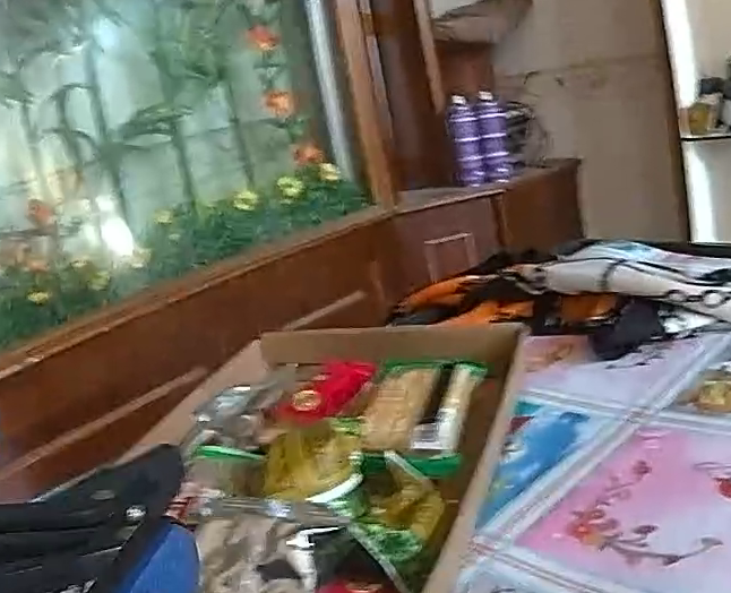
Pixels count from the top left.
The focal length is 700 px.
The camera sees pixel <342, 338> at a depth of 19.6 in.
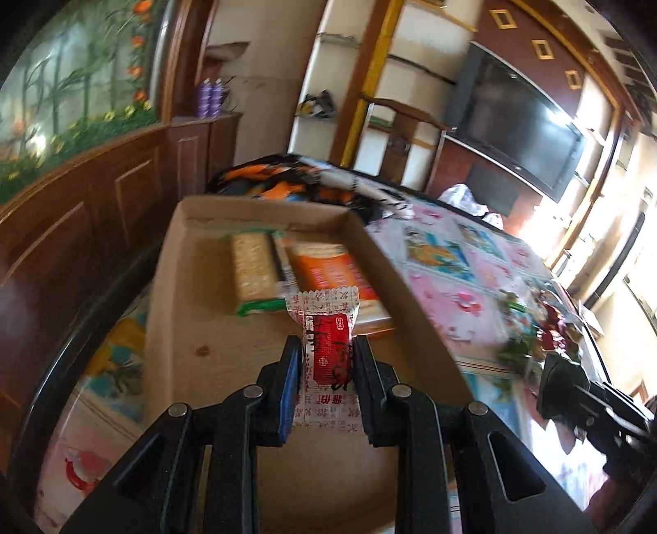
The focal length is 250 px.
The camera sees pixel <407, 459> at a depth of 2.0 in.
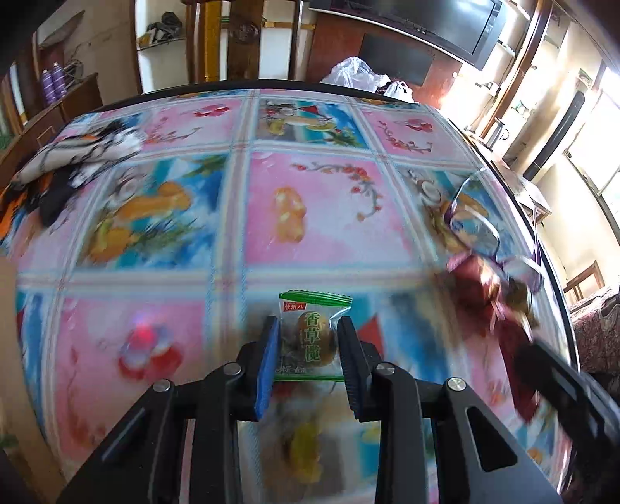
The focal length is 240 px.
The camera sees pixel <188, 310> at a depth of 4.9 in.
